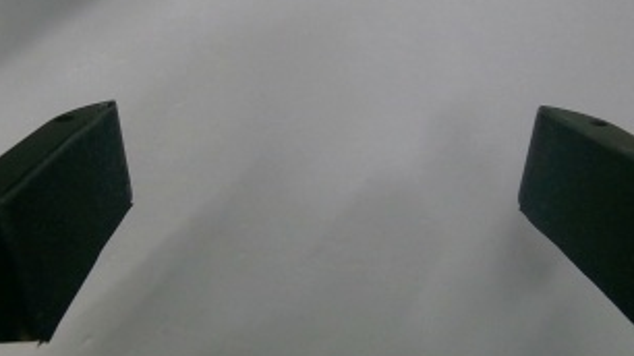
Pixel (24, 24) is 0.0 cm above the table.
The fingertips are 2.1 cm off the table.
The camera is 12.4 cm above the table.
